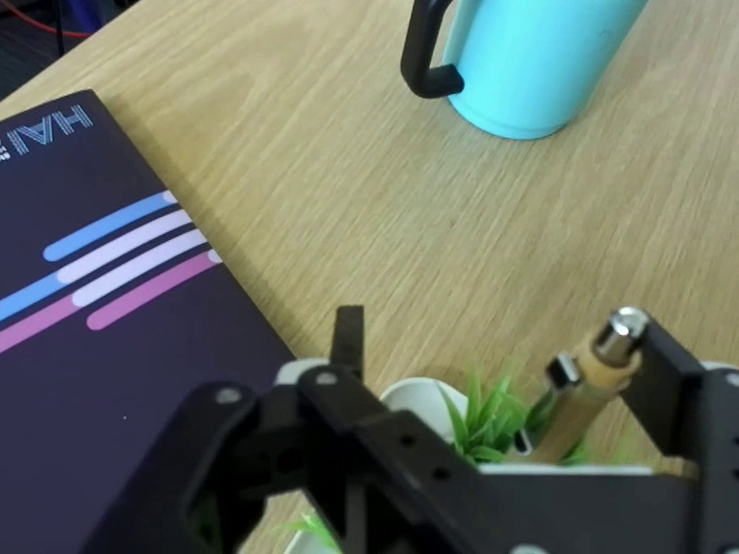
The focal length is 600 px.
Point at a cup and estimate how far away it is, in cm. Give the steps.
Pixel: (545, 18)
Edge pixels: (403, 53), (614, 53)
Apparent size = 614 - 403 = 211 px
Real size ~ 10.8 cm
Depth = focal length * real size / apparent size = 600 * 10.8 / 211 = 30.7 cm
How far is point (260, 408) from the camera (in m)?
0.115
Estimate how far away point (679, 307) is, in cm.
31.3
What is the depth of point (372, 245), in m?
0.305
